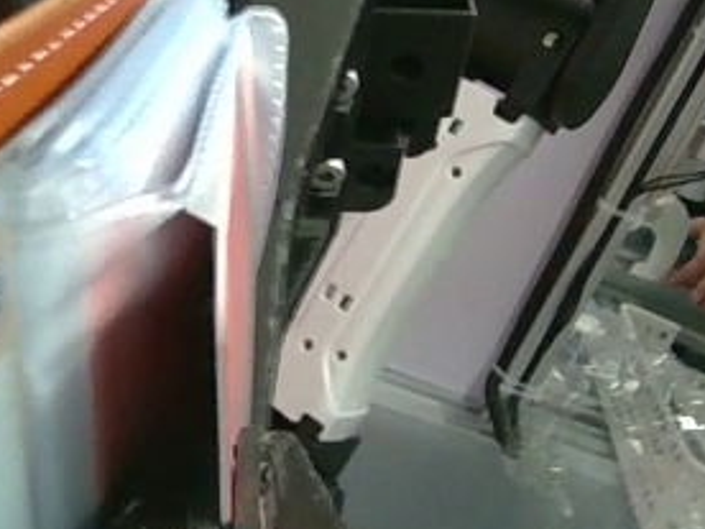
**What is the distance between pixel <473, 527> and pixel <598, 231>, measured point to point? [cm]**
About 25.4 cm.

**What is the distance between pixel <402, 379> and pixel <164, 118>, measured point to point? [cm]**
About 83.6 cm.

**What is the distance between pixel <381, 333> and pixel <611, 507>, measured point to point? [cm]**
About 43.9 cm.

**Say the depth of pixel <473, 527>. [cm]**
About 77.9 cm.

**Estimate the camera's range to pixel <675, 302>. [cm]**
About 126.5 cm.

